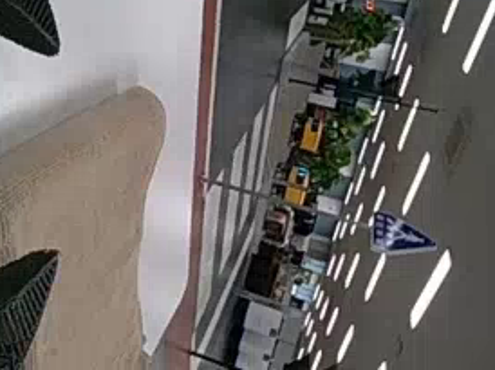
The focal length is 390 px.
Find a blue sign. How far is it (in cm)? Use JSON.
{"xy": [398, 239], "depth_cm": 310.3}
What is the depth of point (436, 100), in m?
7.02
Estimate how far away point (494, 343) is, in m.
3.25
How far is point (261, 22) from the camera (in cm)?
447.9
